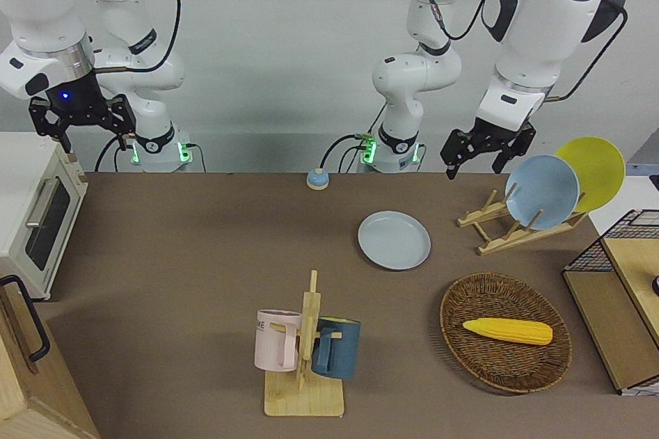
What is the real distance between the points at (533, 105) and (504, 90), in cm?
4.6
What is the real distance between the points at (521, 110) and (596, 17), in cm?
16.4
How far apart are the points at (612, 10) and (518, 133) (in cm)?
18.8
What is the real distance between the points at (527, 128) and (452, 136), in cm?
12.7
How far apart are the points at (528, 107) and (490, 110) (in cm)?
5.0
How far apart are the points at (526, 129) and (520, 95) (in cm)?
13.6
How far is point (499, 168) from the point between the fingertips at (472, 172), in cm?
4.7
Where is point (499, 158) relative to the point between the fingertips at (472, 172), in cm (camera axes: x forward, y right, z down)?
-2.0, 4.1, -2.3
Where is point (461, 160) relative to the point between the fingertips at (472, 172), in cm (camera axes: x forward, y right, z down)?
-5.5, -4.4, -1.2
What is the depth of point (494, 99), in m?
0.61
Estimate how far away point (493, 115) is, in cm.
61.0
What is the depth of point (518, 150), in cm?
75.9
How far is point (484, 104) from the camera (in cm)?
61.7
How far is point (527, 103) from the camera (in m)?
0.60
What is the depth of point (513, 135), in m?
0.68
